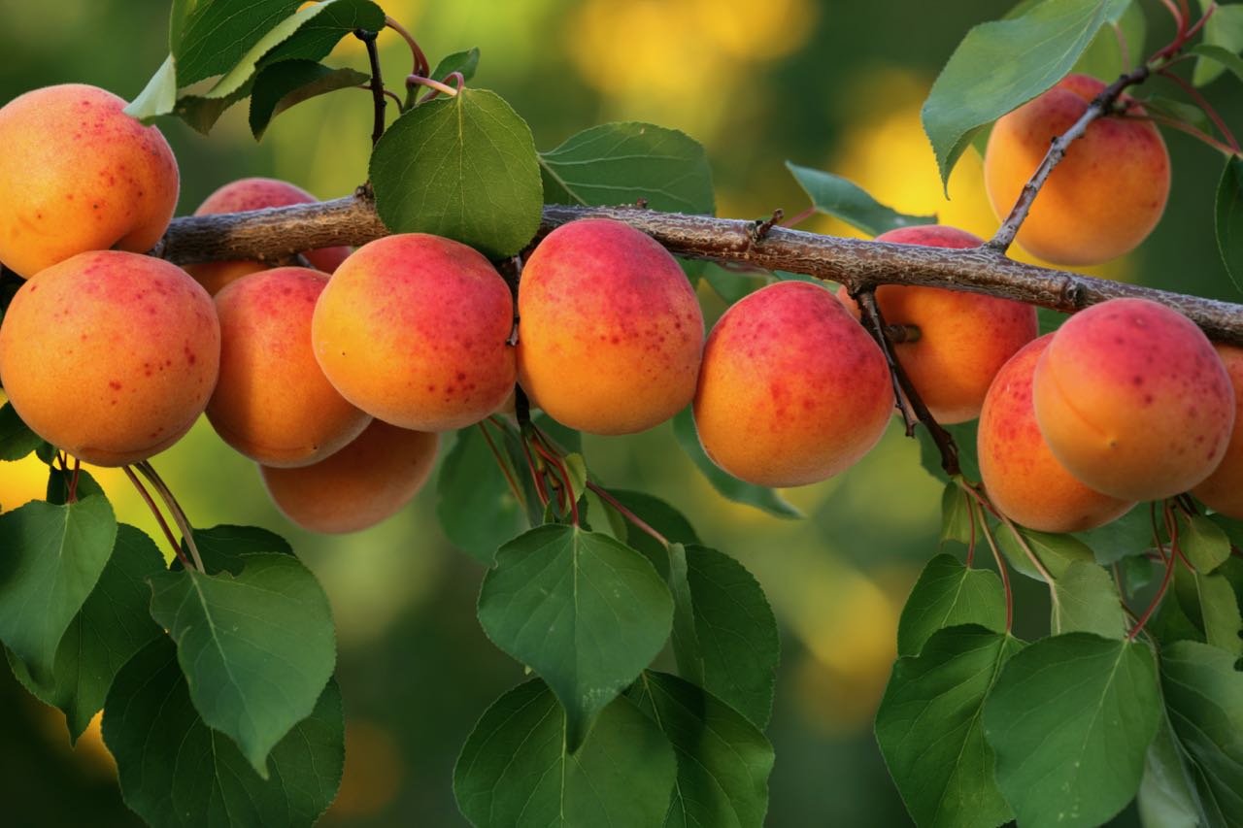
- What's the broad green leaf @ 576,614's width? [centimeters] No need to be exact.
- 4cm
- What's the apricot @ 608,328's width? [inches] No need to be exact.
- 2in
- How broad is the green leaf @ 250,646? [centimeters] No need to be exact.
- 5cm
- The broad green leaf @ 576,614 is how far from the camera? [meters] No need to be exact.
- 0.45m
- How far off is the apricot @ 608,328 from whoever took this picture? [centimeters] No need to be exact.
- 47cm
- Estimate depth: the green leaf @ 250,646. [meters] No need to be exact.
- 0.46m
